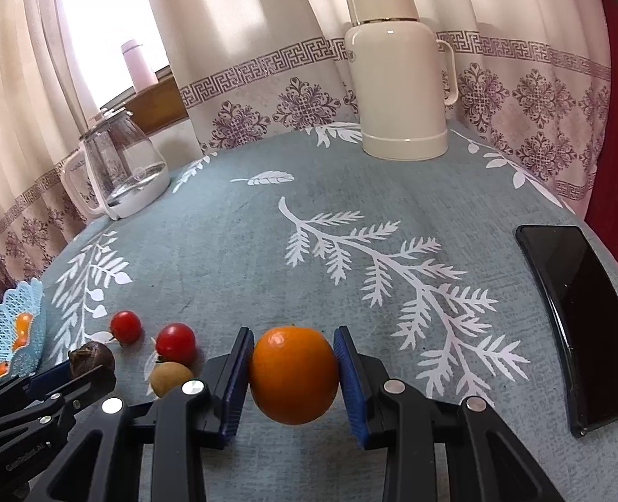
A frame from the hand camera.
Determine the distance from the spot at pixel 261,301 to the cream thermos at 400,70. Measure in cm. 29.2 cm
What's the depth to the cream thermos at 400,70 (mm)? 261 mm
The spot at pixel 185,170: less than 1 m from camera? yes
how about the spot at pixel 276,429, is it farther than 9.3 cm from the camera yes
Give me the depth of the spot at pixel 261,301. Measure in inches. 7.6 in
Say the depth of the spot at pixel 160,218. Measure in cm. 35.8 cm
